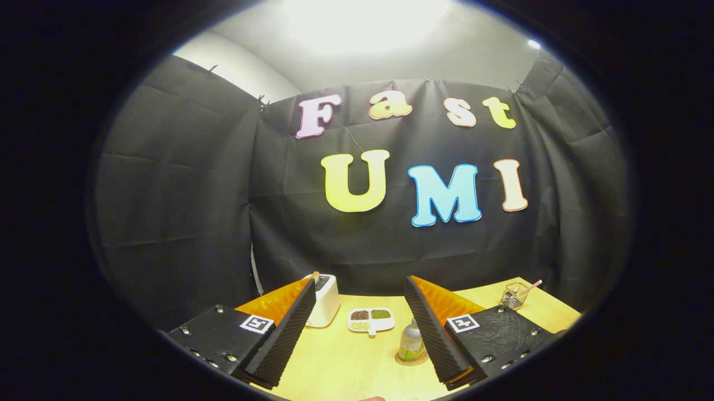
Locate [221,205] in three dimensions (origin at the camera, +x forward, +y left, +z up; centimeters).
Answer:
(72.7, 71.0, 1.3)

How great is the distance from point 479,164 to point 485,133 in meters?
0.243

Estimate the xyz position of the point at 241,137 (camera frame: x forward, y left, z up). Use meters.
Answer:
(0.855, 0.729, 0.485)

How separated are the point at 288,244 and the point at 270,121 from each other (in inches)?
34.54

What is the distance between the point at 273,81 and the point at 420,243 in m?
2.281

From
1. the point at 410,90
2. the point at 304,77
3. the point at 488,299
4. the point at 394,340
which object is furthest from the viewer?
the point at 304,77

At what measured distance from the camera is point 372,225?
2.531 feet

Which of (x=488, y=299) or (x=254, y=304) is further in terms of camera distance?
(x=488, y=299)

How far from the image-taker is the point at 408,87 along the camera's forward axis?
850mm

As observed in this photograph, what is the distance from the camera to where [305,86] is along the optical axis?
5.931ft

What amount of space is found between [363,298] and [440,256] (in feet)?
1.264

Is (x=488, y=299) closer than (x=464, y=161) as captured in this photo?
Yes

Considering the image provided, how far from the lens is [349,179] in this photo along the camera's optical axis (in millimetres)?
813

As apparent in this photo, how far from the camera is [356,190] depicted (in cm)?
80.2

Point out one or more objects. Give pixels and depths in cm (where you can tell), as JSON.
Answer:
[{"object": "round woven coaster", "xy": [405, 363]}, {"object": "wire holder", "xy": [515, 294]}, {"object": "white toaster", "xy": [324, 300], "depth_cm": 48.1}, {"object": "light wooden table", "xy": [340, 362]}, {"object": "white divided dish", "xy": [371, 320], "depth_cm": 47.2}]

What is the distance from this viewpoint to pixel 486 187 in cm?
72.6

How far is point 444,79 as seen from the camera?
85.0cm

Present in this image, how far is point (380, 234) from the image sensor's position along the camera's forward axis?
0.763 meters
